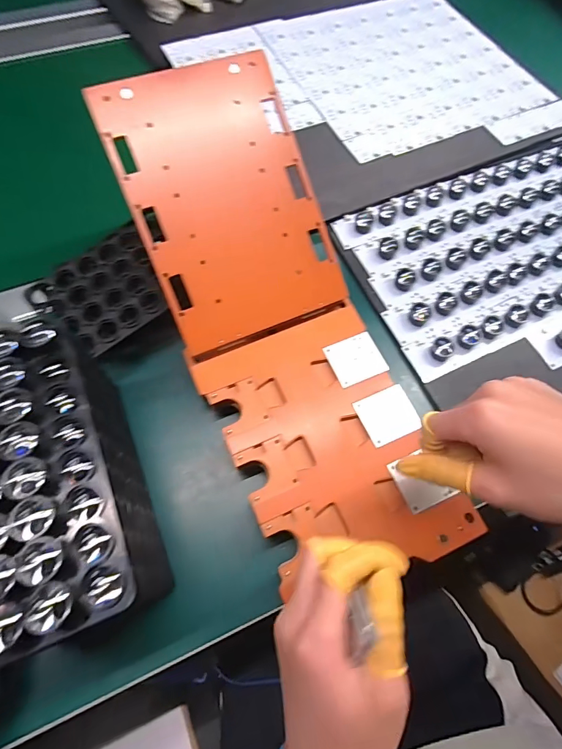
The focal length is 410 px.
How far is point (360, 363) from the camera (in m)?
0.380
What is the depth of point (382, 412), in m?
0.360
